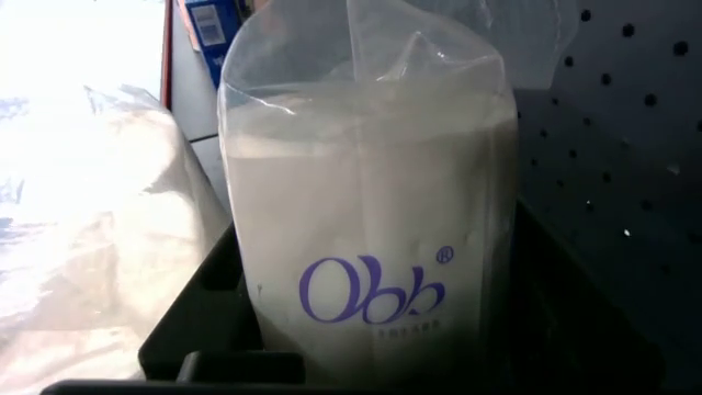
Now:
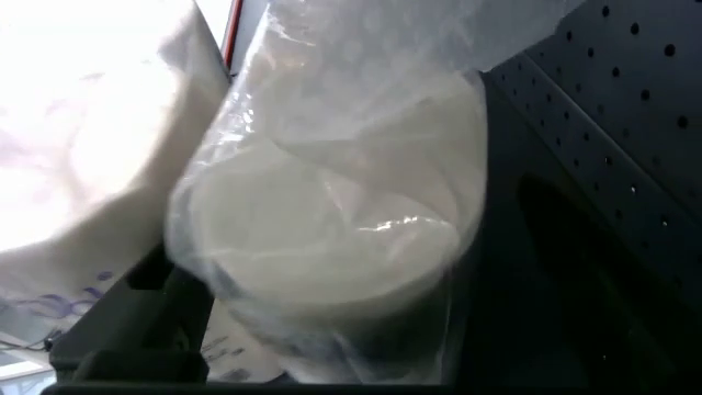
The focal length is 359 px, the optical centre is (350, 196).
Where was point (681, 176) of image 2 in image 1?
[568, 223]
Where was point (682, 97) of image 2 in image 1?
[558, 169]
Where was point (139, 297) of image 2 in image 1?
on the gripper
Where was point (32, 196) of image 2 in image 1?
[104, 343]
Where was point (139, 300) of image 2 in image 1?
on the gripper
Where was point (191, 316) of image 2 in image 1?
on the gripper
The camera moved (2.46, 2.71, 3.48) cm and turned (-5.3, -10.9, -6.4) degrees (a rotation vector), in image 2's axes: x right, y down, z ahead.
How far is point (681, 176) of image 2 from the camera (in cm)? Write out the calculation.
Match in image 1: (568, 223)
Lens distortion: small
With the camera's turn undone = (568, 223) rotated by (5.3, 10.9, 6.4) degrees = (670, 223)
Disparity in y = 223 − 176 = 47 px
Pixels from centre = 223 − 196 = 27 px
Depth = (focal length × move down − pixels from centre × move ahead) / disparity = (359 × 2.71 − 27 × 3.48) / 47 = (972.89 − 93.96) / 47 = 878.93 / 47 = 18.7 cm
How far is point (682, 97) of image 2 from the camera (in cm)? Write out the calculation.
Match in image 1: (558, 169)
Lens distortion: small
With the camera's turn undone = (558, 169) rotated by (5.3, 10.9, 6.4) degrees = (669, 160)
Disparity in y = 160 − 97 = 63 px
Pixels from centre = 160 − 196 = -36 px
Depth = (focal length × move down − pixels from centre × move ahead) / disparity = (359 × 2.71 − (-36) × 3.48) / 63 = (972.89 − (-125.28)) / 63 = 1098.17 / 63 = 17.4 cm
